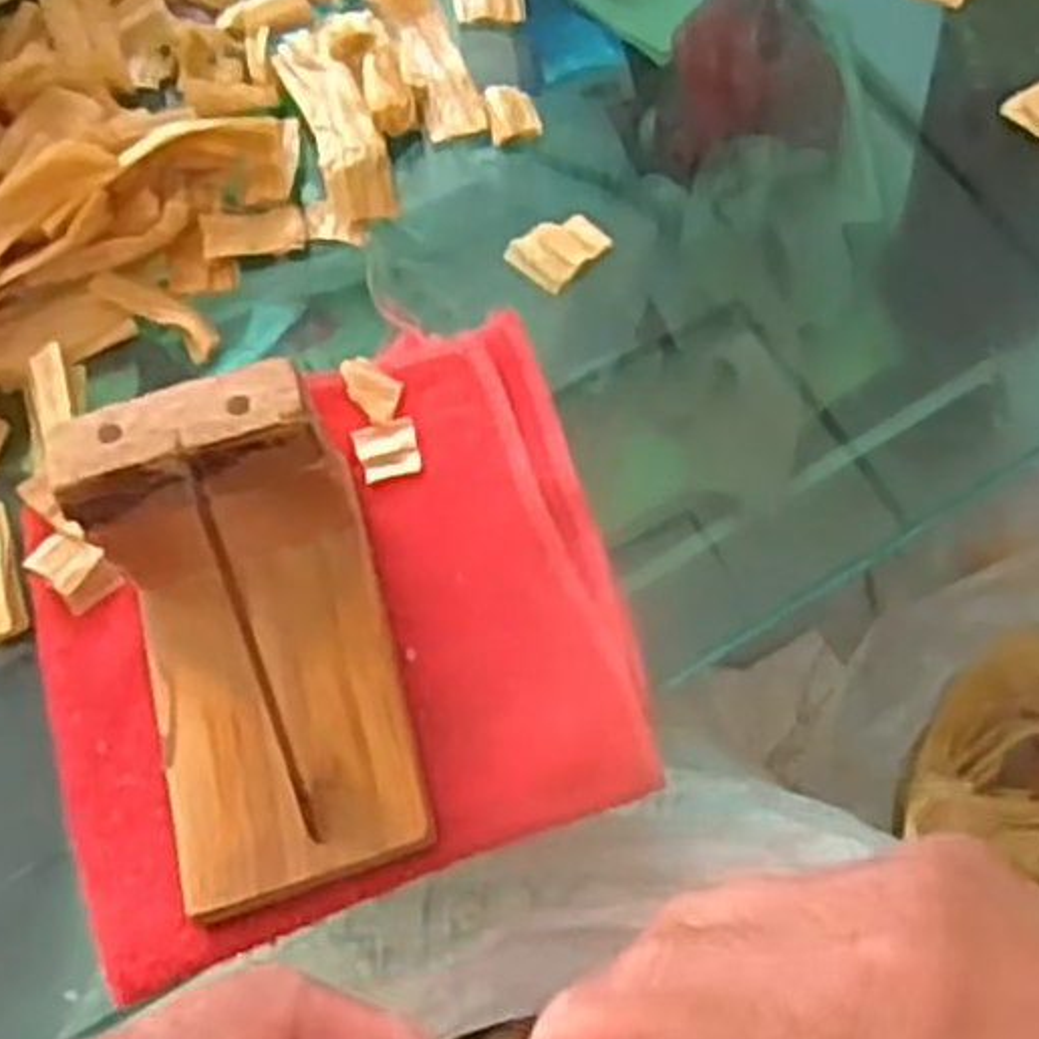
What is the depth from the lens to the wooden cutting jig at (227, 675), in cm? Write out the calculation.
Edges: (166, 388), (333, 882)
Real size parallel to the image plane: about 12.6 cm
Apparent size = sqrt((333 - 166)^2 + (882 - 388)^2) = 521 px
Focal length: about 1360 px
Distance = focal length * real size / apparent size = 1360 * 12.6 / 521 = 32.9 cm
